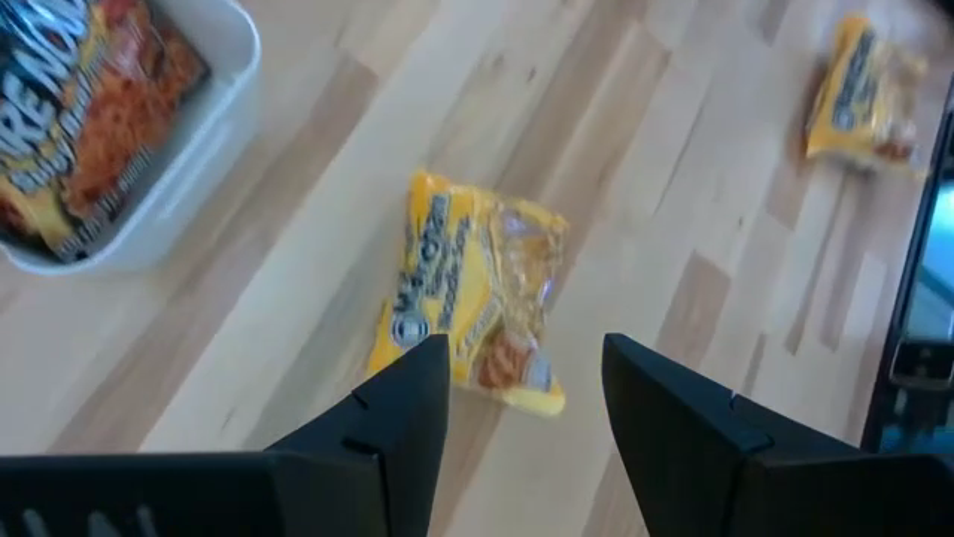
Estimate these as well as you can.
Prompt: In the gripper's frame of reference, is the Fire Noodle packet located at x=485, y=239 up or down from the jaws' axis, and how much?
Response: The gripper should go 2.5 cm down.

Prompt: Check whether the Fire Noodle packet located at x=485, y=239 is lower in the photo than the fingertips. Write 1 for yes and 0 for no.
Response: 0.

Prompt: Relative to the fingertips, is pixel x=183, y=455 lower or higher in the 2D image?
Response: In the 2D image, pixel x=183, y=455 appears lower than the fingertips.

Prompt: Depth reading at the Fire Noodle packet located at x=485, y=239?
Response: Maybe 29.3 cm.

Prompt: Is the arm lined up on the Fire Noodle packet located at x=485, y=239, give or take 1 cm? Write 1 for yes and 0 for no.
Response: 0

